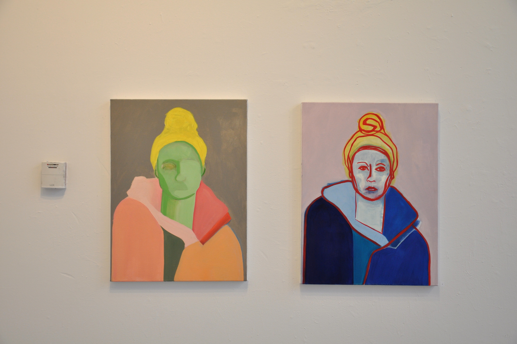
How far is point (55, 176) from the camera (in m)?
2.024
